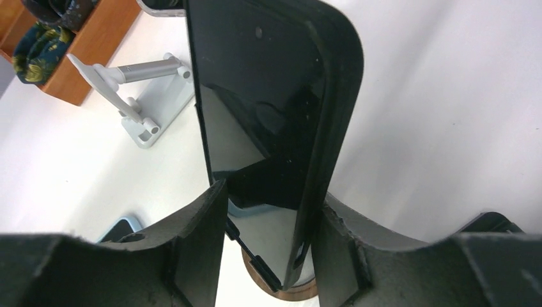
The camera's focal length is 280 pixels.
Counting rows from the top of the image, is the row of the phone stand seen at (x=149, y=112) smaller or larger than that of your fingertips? Smaller.
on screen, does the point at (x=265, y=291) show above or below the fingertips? Below.
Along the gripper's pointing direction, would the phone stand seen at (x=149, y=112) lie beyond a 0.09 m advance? Yes.
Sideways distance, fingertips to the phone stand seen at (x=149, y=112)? Left: 147 mm.
